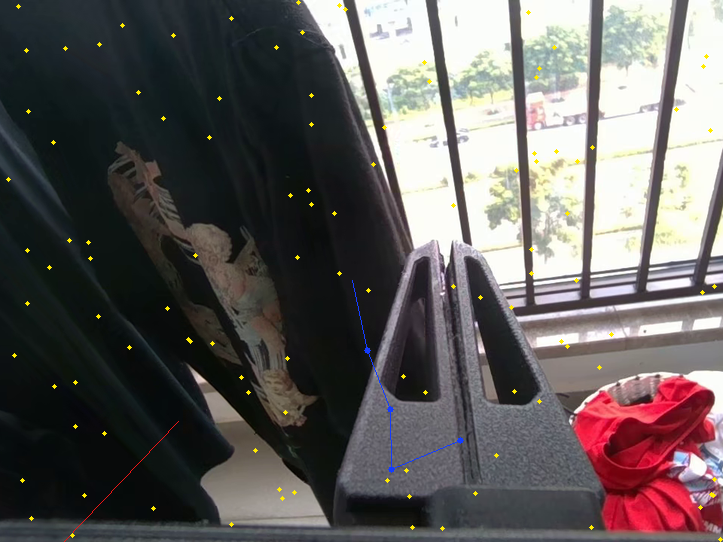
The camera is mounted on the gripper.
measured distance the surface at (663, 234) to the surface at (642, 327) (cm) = 21.9
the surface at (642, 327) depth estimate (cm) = 108.4
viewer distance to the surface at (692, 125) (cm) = 86.7
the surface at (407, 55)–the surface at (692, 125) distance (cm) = 54.8
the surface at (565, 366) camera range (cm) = 116.0
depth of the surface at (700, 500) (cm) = 71.8
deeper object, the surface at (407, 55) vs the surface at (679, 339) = surface at (679, 339)
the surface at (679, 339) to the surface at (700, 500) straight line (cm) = 44.3
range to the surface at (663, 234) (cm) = 104.3
